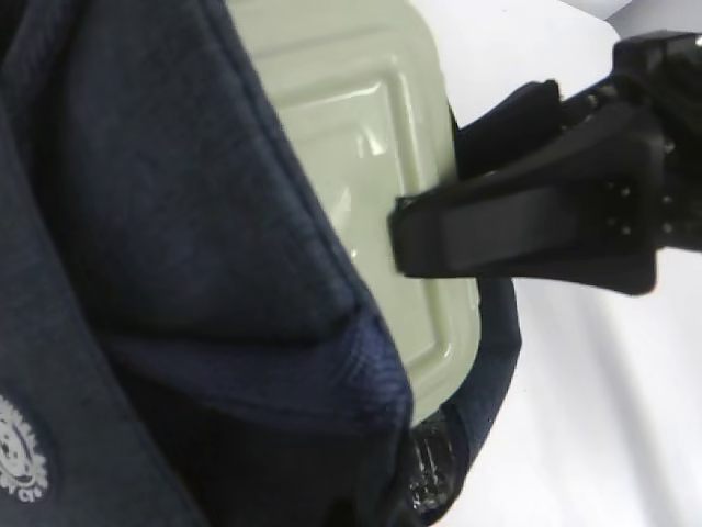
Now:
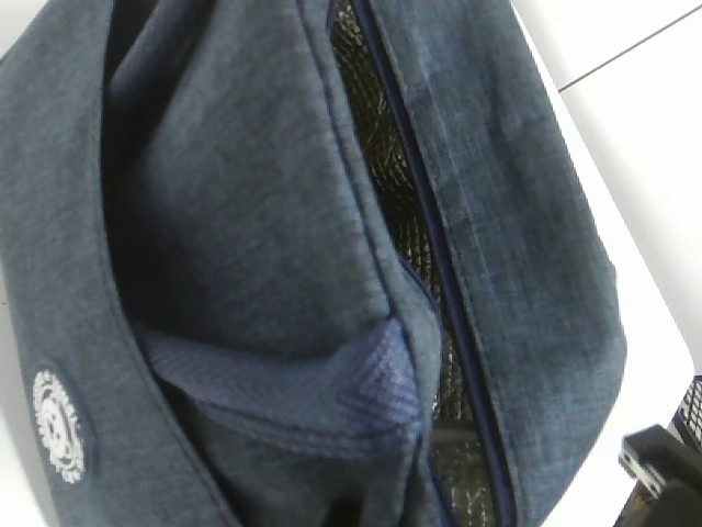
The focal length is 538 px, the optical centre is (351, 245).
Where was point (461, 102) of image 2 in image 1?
out of view
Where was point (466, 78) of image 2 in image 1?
out of view
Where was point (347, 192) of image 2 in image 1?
moved
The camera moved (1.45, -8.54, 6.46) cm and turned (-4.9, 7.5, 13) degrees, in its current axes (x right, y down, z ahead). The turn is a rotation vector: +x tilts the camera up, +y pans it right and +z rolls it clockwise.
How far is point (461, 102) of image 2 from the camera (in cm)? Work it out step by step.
Match in image 1: out of view, so can't triangulate
Depth ≈ 9.9 cm
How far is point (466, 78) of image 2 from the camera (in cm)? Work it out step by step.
Match in image 1: out of view, so can't triangulate
Depth ≈ 9.8 cm
